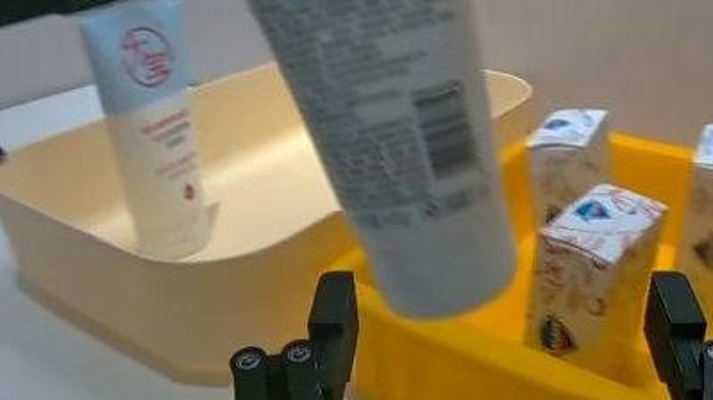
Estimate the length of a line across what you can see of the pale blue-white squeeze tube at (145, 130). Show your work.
Actual span ≈ 5.0 cm
Edge pixels: (111, 139), (189, 119)
Apparent span = √((189 − 111)² + (139 − 119)²) = 81 px
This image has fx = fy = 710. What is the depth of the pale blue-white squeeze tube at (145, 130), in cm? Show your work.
Distance = focal length × actual span / apparent span = 710 × 5.0 / 81 = 43.8 cm
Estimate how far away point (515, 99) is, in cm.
57.9
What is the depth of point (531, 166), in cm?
39.7
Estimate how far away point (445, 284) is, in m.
0.216
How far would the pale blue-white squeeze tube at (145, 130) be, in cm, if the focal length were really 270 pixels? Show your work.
Distance = focal length × actual span / apparent span = 270 × 5.0 / 81 = 16.7 cm
